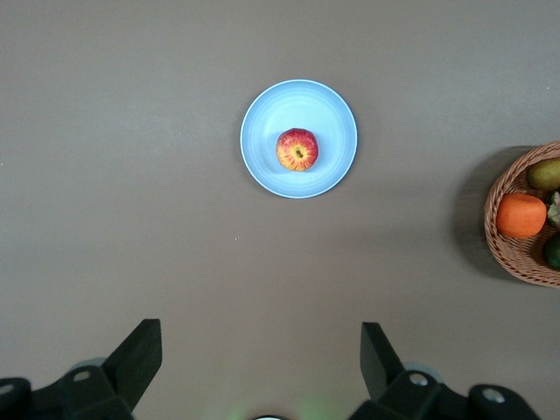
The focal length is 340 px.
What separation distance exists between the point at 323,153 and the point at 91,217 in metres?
0.448

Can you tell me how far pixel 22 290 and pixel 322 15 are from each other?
30.12 inches

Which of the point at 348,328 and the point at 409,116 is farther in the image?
the point at 348,328

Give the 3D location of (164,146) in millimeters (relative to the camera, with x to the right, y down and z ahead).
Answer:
(-213, -121, 608)

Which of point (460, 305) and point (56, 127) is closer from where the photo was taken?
point (56, 127)

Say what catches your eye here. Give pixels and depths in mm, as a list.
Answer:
- orange fruit (521,215): 534 mm
- blue plate (262,166): 603 mm
- basket (499,254): 569 mm
- apple (297,150): 539 mm

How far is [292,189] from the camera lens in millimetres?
601

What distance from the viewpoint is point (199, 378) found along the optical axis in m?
0.695

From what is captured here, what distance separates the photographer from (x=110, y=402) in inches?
3.38

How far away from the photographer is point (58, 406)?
9.7cm

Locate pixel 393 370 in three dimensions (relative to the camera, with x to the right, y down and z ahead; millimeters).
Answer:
(38, 53, 115)

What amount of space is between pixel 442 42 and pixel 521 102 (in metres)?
0.173

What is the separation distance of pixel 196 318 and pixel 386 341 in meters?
0.598

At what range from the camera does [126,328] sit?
678 mm

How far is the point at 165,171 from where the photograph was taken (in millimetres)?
617

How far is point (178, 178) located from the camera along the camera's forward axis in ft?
2.029

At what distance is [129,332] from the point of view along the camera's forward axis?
679 millimetres

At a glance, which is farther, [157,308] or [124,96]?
[157,308]
